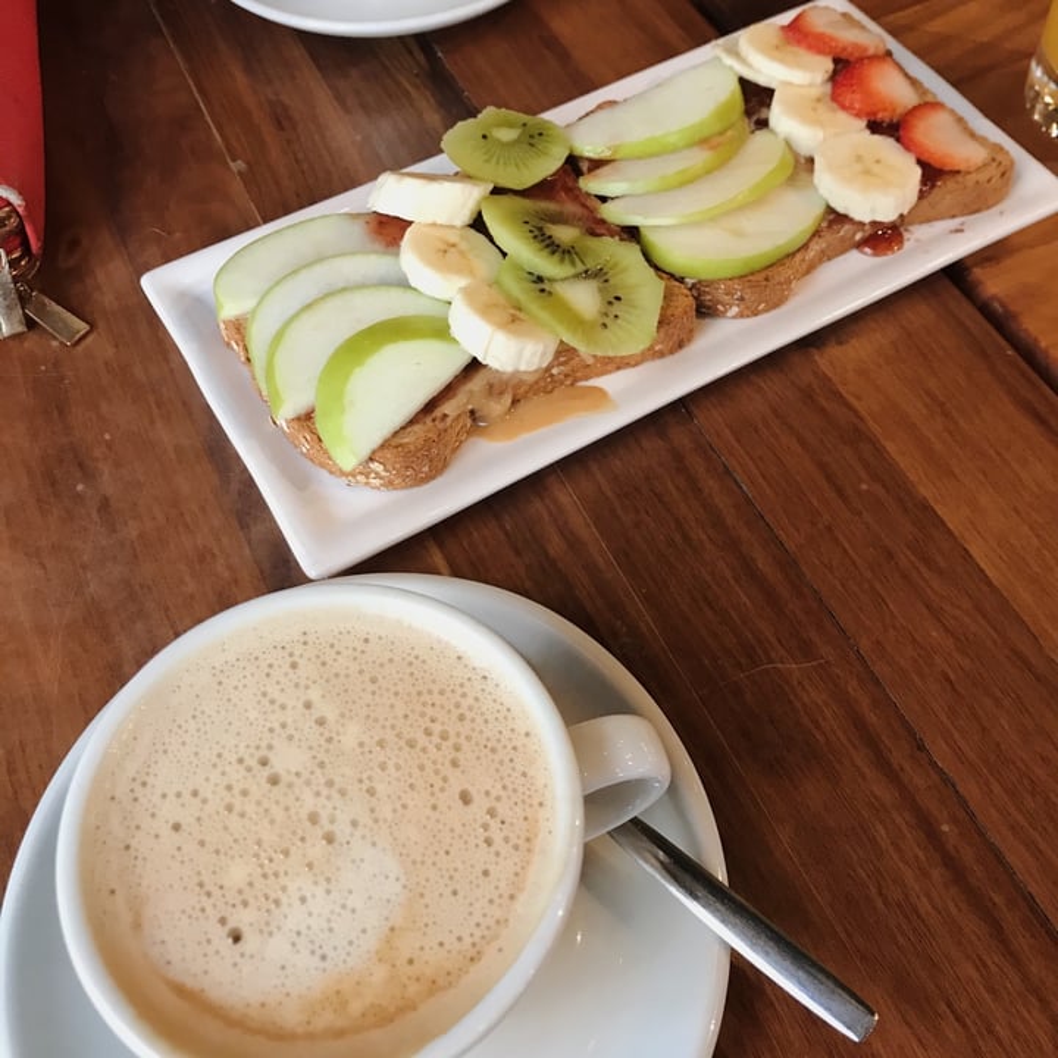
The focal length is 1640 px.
Jaw opening for the white coffee cup near (334, 830)? -> 0.097 m.
Which is closer to the camera if you compare the toast slice near (481, 379) and the metal spoon near (745, 930)? -> The metal spoon.
quick check: the white coffee cup near (334, 830) or the green apple slice near (739, 234) closer to cam? -> The white coffee cup.
